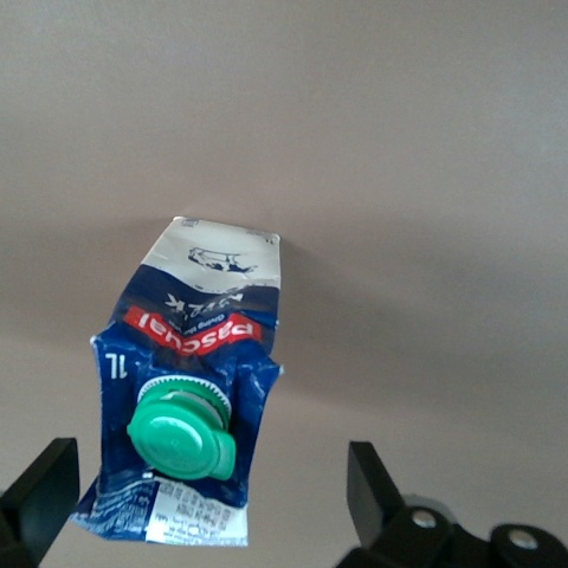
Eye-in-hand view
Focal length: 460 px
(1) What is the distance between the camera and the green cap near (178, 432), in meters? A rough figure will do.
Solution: 0.14
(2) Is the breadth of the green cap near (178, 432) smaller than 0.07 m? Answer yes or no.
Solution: Yes.
